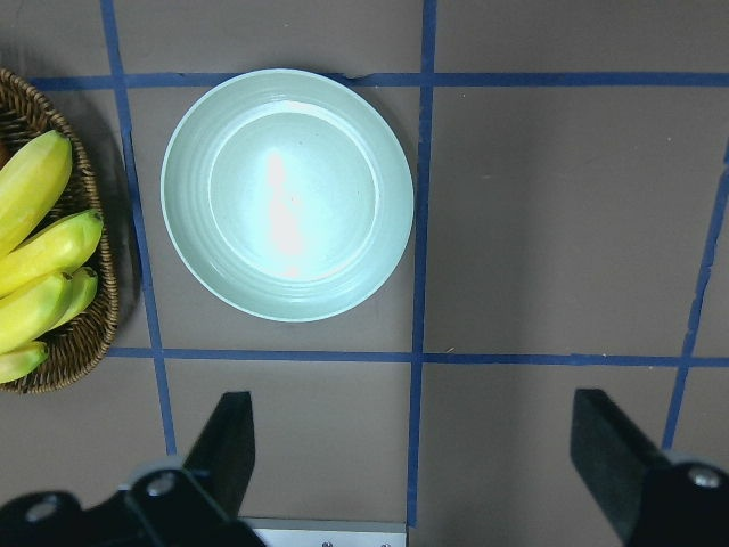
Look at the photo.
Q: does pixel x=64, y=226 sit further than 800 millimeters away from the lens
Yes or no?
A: no
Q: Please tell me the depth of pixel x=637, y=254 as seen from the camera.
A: It's roughly 44.4 centimeters from the lens.
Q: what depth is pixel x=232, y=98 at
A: I'd estimate 39.7 centimeters.
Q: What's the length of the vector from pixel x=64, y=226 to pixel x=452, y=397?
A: Looks like 35.2 centimeters.
